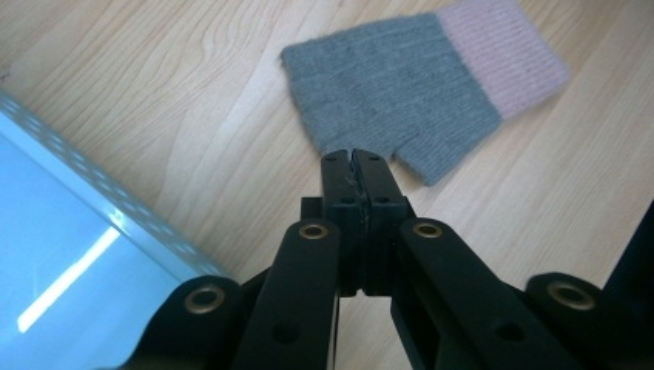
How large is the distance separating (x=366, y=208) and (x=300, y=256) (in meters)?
0.025

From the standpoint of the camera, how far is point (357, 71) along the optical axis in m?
0.204

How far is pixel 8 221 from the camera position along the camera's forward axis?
0.587 ft

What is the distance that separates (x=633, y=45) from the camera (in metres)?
0.230

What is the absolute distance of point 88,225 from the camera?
181 millimetres

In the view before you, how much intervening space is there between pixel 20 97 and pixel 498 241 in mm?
291

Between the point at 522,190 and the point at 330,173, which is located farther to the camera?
the point at 522,190

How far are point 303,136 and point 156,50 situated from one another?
10.5cm

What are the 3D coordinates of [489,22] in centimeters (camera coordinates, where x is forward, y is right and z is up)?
(21.0, 10.3, 10.3)

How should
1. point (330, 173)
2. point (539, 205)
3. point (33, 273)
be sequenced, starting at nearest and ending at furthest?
point (330, 173)
point (33, 273)
point (539, 205)

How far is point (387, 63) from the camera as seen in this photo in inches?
8.05

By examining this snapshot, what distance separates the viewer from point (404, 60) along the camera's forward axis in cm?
20.4

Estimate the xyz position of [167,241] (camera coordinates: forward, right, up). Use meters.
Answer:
(0.142, -0.068, -0.024)

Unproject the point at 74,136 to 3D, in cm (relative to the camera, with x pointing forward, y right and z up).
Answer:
(19.1, -14.5, 2.8)

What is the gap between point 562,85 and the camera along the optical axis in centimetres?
21.0

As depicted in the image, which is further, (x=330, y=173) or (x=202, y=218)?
(x=202, y=218)

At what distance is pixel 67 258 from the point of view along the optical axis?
0.580 feet

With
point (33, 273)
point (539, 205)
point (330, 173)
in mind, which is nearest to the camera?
point (330, 173)

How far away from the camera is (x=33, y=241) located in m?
0.177

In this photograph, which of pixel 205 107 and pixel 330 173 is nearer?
pixel 330 173

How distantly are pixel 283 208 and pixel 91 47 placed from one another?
153 millimetres

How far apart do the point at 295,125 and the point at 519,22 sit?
15.6 centimetres

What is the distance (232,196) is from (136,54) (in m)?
0.107
